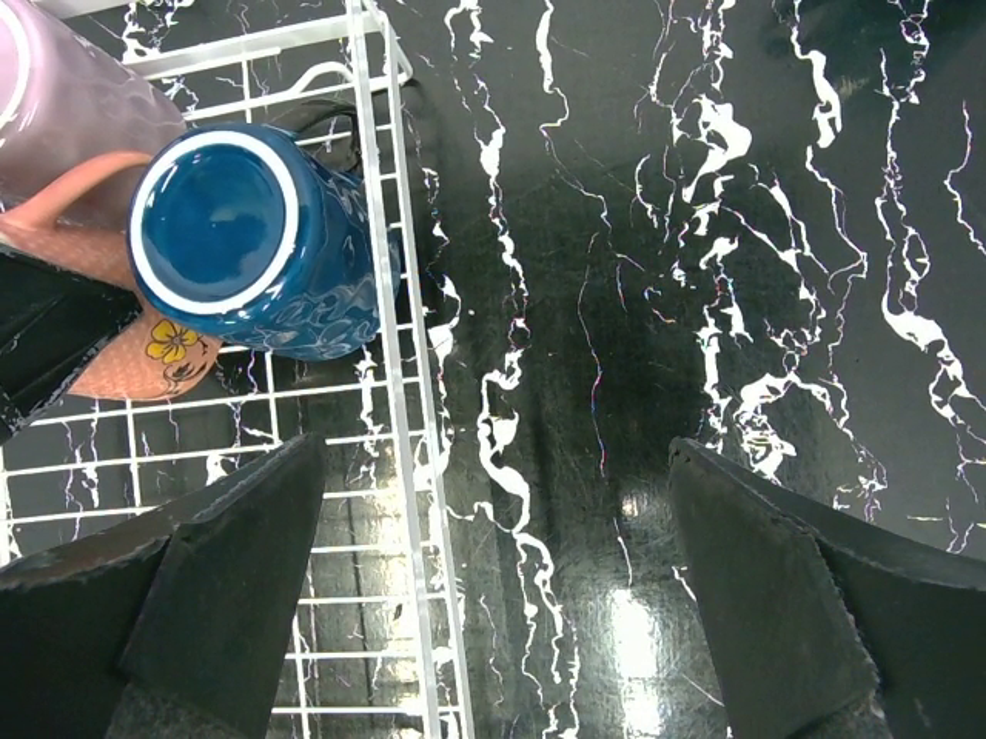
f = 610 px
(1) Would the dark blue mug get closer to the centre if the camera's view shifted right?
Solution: No
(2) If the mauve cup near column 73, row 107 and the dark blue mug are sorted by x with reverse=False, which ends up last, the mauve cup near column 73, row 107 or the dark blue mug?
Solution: The dark blue mug
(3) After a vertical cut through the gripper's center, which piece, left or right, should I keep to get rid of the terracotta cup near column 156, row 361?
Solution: Right
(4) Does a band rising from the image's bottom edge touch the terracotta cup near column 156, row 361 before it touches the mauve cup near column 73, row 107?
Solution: Yes
